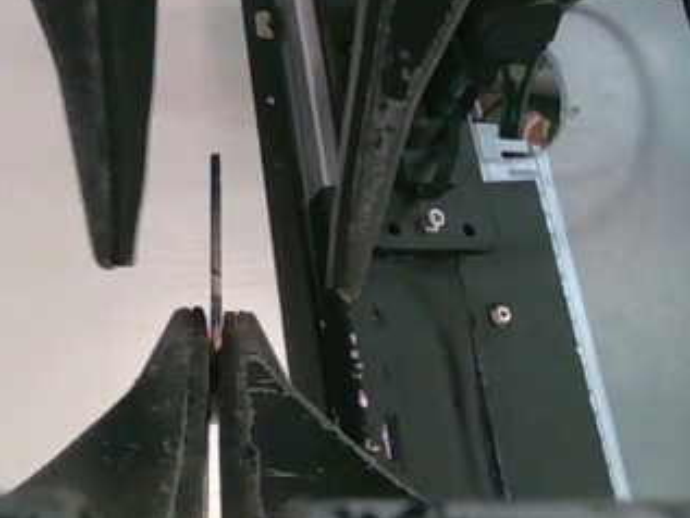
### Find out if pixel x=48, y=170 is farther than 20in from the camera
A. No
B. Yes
A

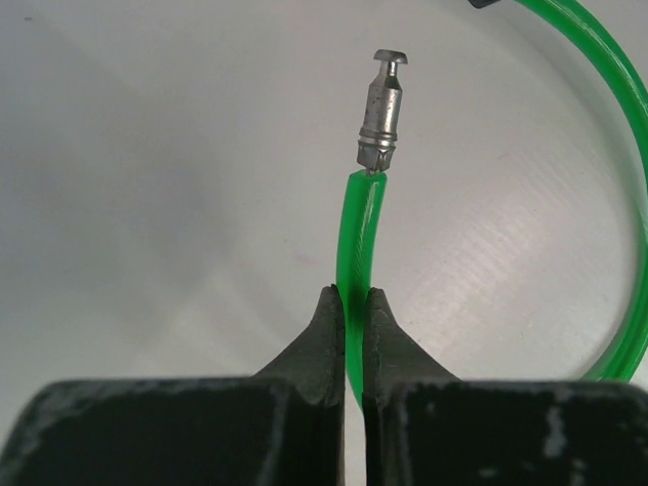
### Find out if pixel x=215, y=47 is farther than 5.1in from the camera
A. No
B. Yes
B

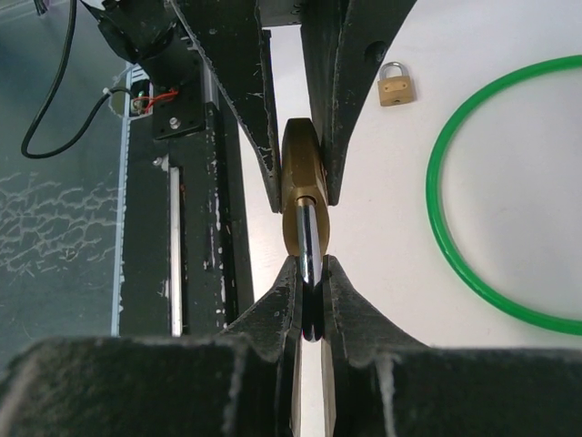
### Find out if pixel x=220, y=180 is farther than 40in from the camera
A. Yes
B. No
B

